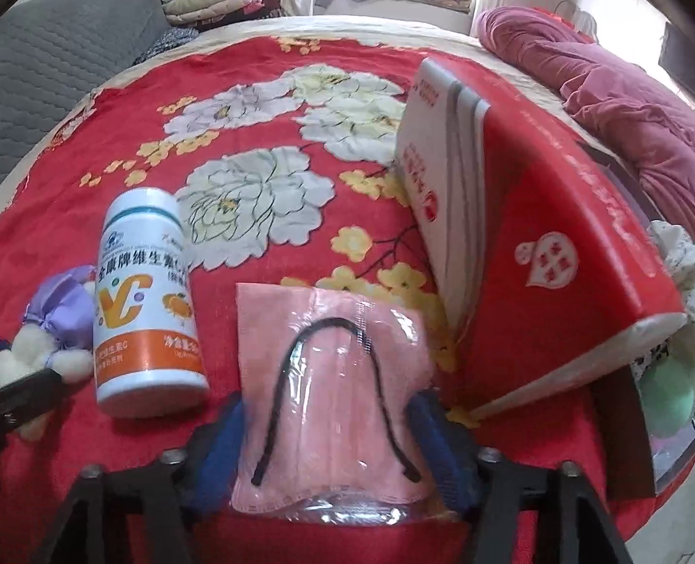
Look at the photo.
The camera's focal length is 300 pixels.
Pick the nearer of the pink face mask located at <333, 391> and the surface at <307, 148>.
The pink face mask located at <333, 391>
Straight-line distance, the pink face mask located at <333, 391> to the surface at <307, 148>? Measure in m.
0.169 metres
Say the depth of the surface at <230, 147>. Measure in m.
0.208 metres
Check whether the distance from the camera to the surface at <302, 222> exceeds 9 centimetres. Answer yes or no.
Yes
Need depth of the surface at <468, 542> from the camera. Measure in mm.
40 millimetres
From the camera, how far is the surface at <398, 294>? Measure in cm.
14.0 centimetres
